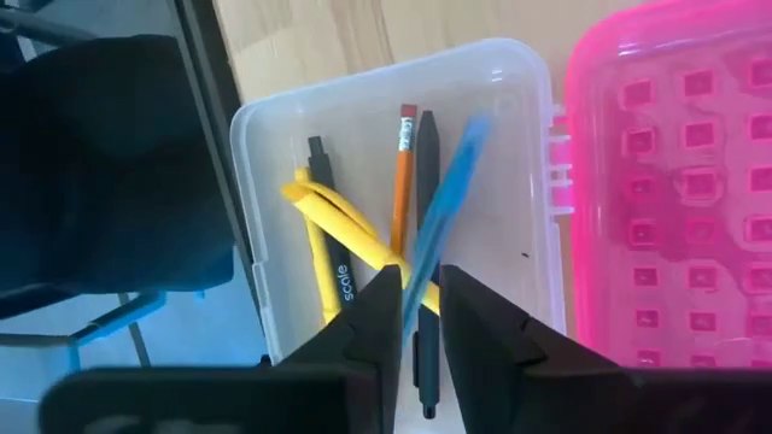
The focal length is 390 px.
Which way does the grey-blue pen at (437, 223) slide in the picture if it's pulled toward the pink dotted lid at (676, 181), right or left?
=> right
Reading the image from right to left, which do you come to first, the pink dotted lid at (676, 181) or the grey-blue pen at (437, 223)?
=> the pink dotted lid
